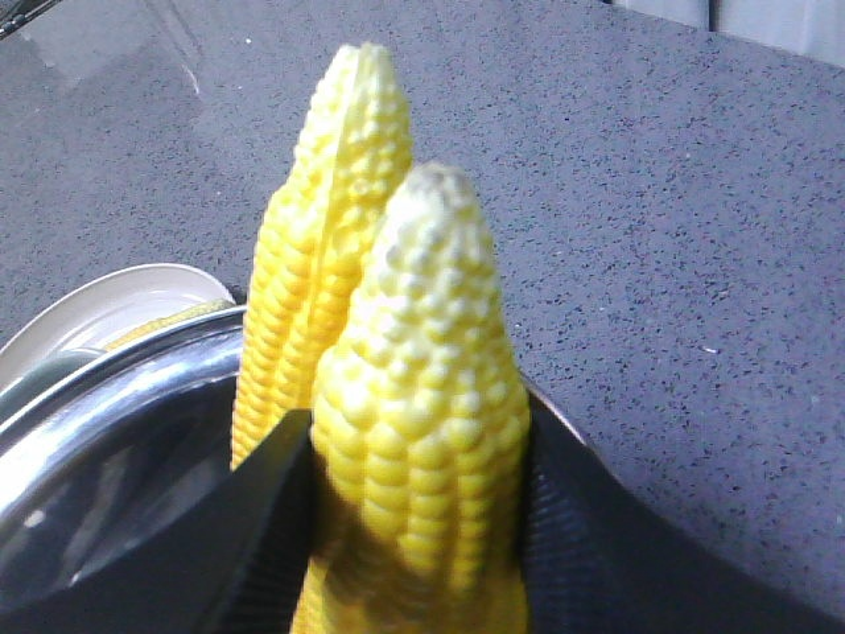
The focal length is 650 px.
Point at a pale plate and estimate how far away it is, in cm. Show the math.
Position in the image: (122, 300)
Edges: (93, 281), (114, 338)
Size in the image = sqrt((114 - 93)^2 + (338 - 281)^2) = 61 px
True size: about 4.2 cm
Depth = focal length * true size / size in the image = 650 * 4.2 / 61 = 44.8 cm
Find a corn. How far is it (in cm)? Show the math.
Position in the image: (420, 429)
Edges: (313, 398), (526, 399)
Size in the image = sqrt((526 - 313)^2 + (399 - 398)^2) = 213 px
True size: about 3.4 cm
Depth = focal length * true size / size in the image = 650 * 3.4 / 213 = 10.4 cm
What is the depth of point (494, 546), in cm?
10.6
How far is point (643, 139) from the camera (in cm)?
41.7
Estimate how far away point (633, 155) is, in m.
0.411
